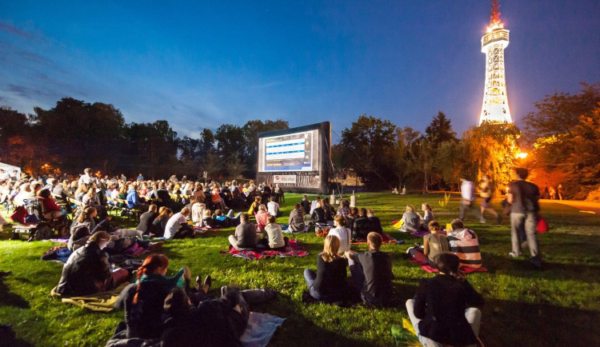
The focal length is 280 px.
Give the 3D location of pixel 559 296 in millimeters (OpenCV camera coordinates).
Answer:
(3748, 1773, 4012)

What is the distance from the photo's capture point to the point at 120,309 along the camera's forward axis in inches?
140

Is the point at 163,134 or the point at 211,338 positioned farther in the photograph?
the point at 163,134

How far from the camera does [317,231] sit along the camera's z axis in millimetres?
8125

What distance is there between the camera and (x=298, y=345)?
299 centimetres

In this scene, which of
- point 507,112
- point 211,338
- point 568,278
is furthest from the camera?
point 507,112

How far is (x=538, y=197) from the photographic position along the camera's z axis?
5266 millimetres

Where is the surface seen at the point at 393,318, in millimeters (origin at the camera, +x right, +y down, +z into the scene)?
(1150, 1792, 3430)

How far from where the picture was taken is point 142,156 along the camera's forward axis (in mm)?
41344

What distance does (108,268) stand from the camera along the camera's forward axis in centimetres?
405

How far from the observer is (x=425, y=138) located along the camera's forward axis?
1427 inches

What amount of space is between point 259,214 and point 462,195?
21.6ft

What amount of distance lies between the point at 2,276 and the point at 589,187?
23.6m

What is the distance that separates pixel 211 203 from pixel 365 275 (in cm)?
996

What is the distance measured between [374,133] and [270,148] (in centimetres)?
2110

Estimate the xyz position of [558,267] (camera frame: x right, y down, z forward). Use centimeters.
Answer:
(483, 176, 519)

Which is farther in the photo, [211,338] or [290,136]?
[290,136]

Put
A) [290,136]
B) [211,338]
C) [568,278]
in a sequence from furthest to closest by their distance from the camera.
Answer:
1. [290,136]
2. [568,278]
3. [211,338]

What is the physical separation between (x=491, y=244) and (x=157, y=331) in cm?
753

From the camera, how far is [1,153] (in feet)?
99.8

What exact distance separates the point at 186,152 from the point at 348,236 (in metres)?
50.1

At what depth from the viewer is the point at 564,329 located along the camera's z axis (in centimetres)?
322
